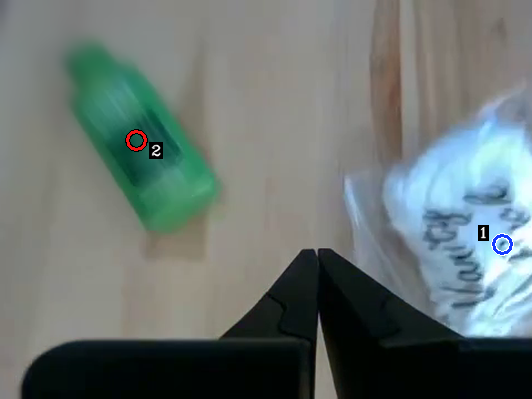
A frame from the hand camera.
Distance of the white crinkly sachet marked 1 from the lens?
It's 14.3 cm away.
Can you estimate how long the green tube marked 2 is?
Roughly 10.0 cm at its longest.
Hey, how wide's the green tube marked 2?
Roughly 3.7 cm.
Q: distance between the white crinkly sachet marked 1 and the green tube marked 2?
Around 16.0 cm, point to point.
